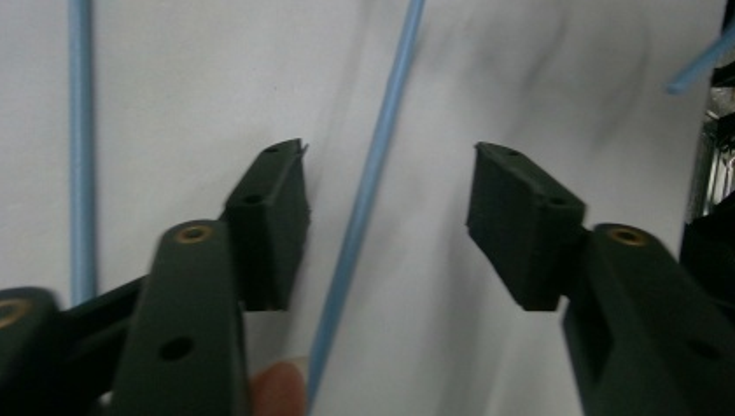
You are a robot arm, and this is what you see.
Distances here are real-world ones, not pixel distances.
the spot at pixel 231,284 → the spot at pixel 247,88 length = 7.9 cm.
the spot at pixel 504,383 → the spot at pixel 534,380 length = 1.1 cm.
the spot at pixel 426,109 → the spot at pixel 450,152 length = 1.8 cm.
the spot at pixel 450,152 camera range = 13.6 cm.
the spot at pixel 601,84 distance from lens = 16.6 cm.
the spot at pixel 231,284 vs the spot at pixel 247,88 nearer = The spot at pixel 231,284.
